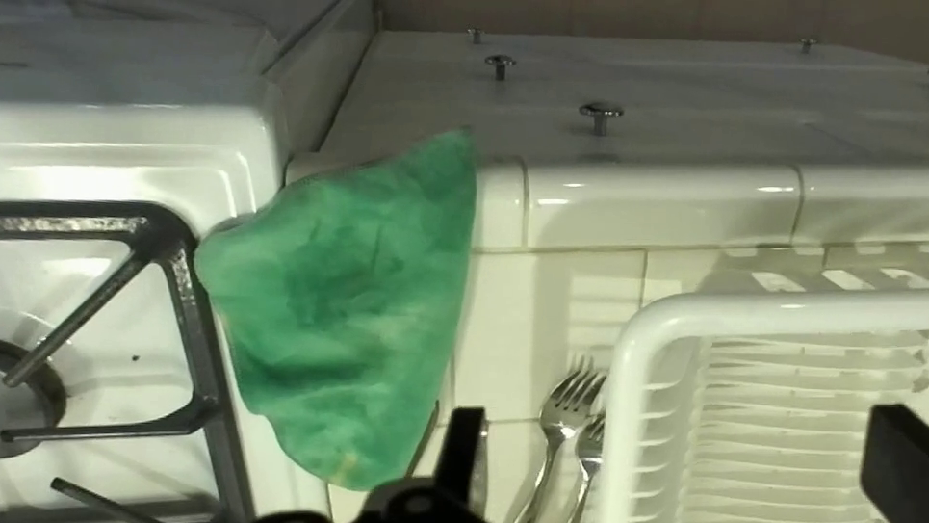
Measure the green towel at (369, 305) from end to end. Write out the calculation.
Real size ≈ 15.8 cm
Endpoints: (323, 174), (418, 443)
Size in pixels = √((418 − 323)² + (443 − 174)²) = 285 px
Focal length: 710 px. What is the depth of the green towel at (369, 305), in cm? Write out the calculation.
Depth = focal length × real size / size in pixels = 710 × 15.8 / 285 = 39.4 cm
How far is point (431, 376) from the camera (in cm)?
39.4
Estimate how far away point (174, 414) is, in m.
0.395
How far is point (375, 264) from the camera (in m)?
0.371
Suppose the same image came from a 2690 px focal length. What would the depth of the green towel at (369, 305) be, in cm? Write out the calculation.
Depth = focal length × real size / size in pixels = 2690 × 15.8 / 285 = 149.1 cm
